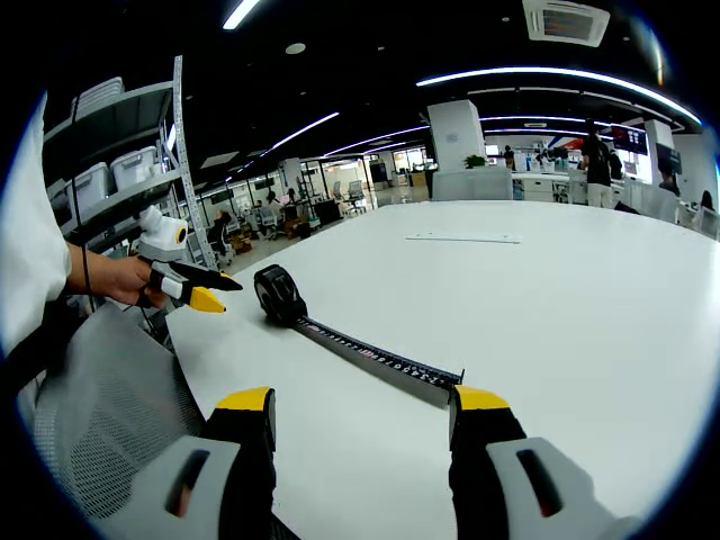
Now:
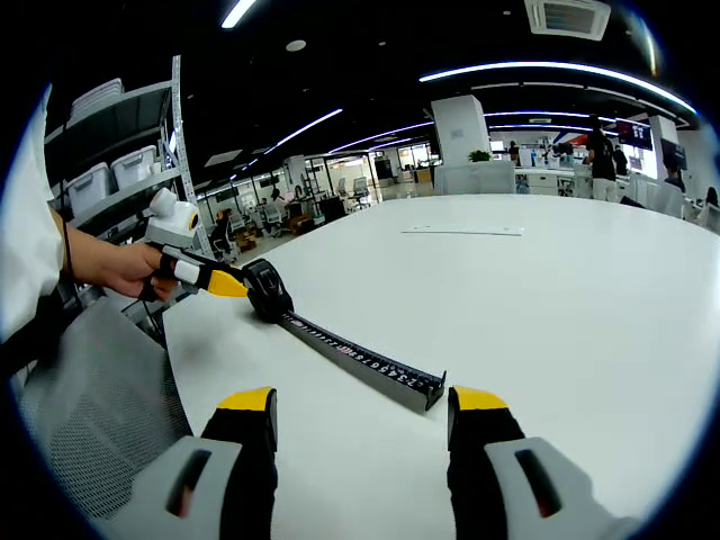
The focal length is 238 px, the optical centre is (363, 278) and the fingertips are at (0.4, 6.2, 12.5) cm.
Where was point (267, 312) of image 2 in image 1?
[280, 317]
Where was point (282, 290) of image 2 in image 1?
[297, 296]
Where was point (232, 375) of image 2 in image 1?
[245, 378]
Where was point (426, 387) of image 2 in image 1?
[447, 384]
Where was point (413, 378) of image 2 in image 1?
[434, 376]
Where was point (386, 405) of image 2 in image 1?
[410, 402]
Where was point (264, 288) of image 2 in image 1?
[280, 294]
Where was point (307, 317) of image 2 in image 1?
[322, 322]
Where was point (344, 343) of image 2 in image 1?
[365, 347]
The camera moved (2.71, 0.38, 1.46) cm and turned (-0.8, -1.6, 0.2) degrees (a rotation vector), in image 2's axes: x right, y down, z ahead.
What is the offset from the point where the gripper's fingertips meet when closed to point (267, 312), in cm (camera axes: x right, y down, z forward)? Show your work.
In image 1: (280, 317)
Lens distortion: too large to triangulate
Depth ≈ 32.2 cm
Right of the camera ≈ -13.9 cm
Down from the camera ≈ 4.8 cm
From the fingertips = (right, down, depth) - fingertips = (-13.9, 4.8, 32.2) - (0.4, 6.2, 12.5) = (-14.3, -1.4, 19.7) cm
Would the fingertips close on that exact spot? no
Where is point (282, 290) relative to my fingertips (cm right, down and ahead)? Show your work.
In image 1: (297, 296)
Lens distortion: small
With the camera's turn undone = (297, 296) rotated by (0.8, 1.6, -0.2) degrees = (304, 293)
Disparity in x = 304 - 282 = 22 px
Pixels from centre = 304 - 363 = -59 px
Depth = (focal length × move right - pixels from centre × move ahead) / disparity = (238 × 2.71 - (-59) × 1.46) / 22 = (644.98 - (-86.14)) / 22 = 731.12 / 22 = 33.2 cm
Right of the camera ≈ -11.7 cm
Down from the camera ≈ 1.8 cm
From the fingertips = (right, down, depth) - fingertips = (-11.7, 1.8, 33.2) - (0.4, 6.2, 12.5) = (-12.1, -4.4, 20.7) cm
Would the fingertips close on that exact spot? no
